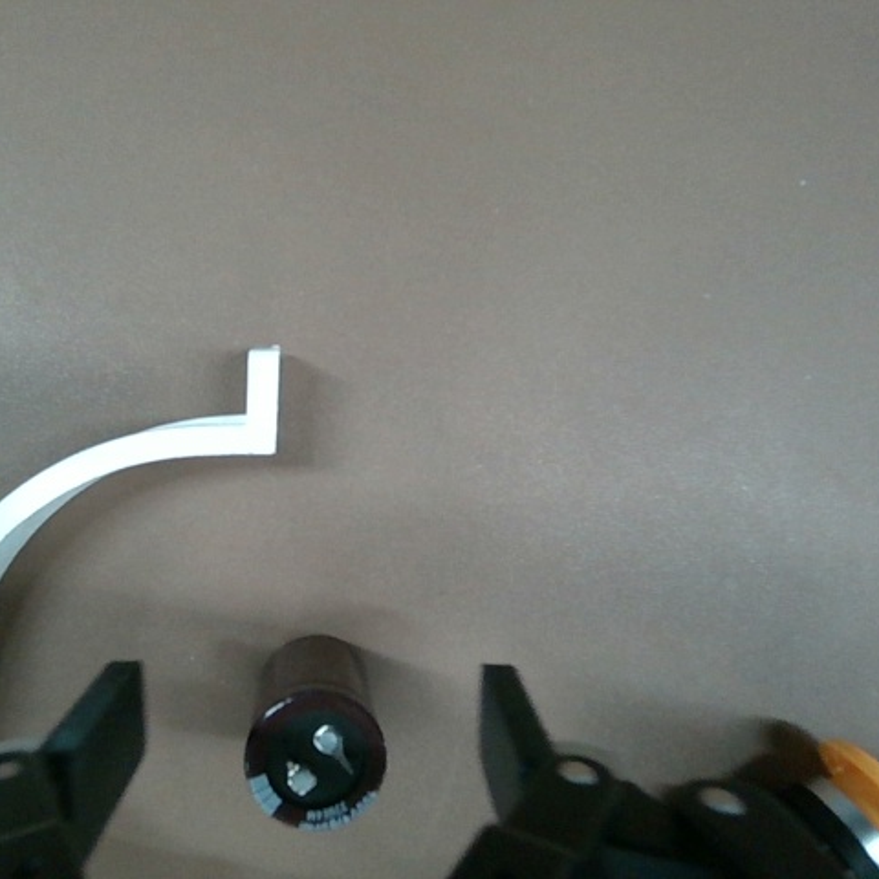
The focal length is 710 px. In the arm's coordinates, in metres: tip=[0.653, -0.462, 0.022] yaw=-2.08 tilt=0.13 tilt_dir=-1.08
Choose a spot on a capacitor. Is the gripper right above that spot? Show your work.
Capacitor: pixel (315, 751)
Going straight down, the gripper lands at: (311, 715)
Gap right in the picture ≈ 0.001 m
Gap up in the picture ≈ -0.002 m
Picture right, in the arm's axes = (cos(yaw), sin(yaw)) = (cos(-2.08), sin(-2.08)) = (-0.487, -0.873)
Picture up, in the arm's axes = (-sin(yaw), cos(yaw)) = (0.873, -0.487)
Move = gap right * picture right + gap up * picture up = 0.001 * (-0.487, -0.873) + (-0.002) * (0.873, -0.487) = (-0.002, 0.000) m
Target = tip + move = (0.653, -0.462) + (-0.002, 0.000) = (0.651, -0.462) m
Distance to move = sqrt((-0.002)^2 + 0.000^2) = 0.002 m
Lined up (within 0.02 m)? 0.002 < 0.02, so yes
